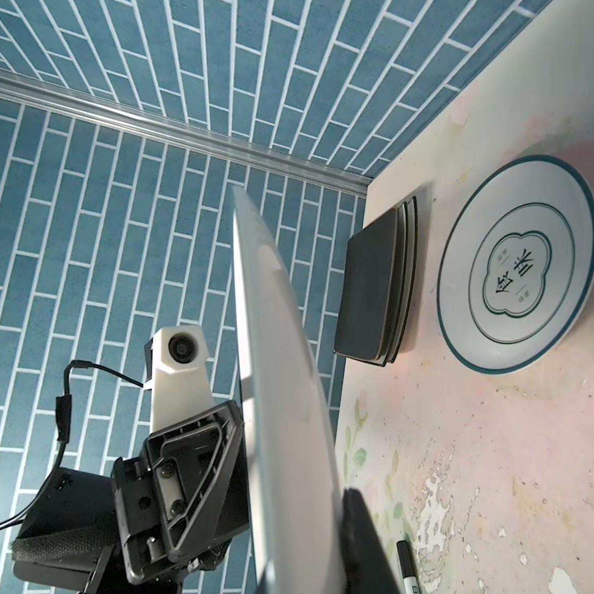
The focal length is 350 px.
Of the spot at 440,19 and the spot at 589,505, the spot at 440,19 is higher.
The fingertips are 216 mm off the work surface.
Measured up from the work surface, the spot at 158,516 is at 264 mm.
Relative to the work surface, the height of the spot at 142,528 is 271 mm.
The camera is 248 mm above the work surface.
